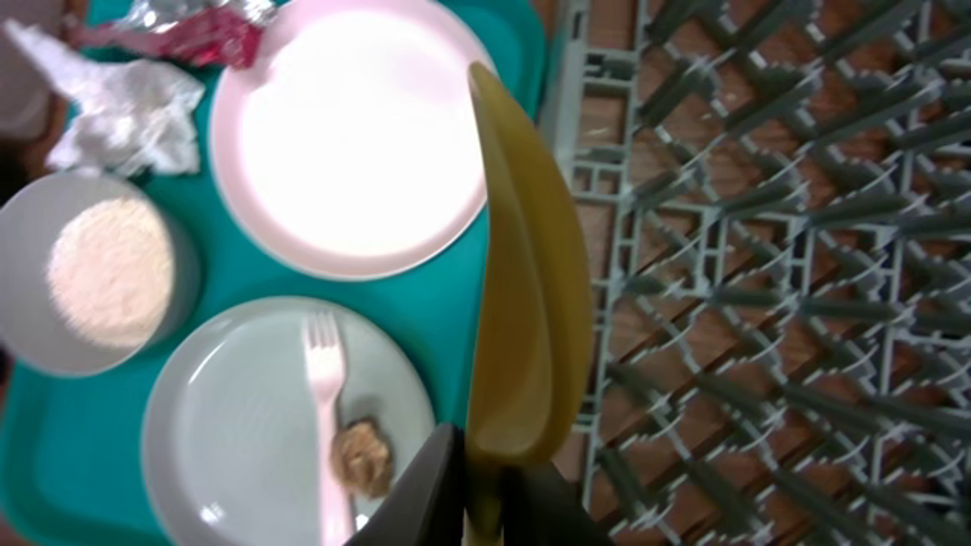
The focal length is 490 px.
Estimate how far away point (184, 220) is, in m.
0.331
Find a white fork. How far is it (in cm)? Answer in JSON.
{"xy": [322, 335], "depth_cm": 31.5}
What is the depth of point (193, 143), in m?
0.324
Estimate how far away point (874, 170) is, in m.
0.286
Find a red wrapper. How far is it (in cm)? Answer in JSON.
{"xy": [214, 38], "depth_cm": 29.2}
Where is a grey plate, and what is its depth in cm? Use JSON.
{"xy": [231, 429], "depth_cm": 32.2}
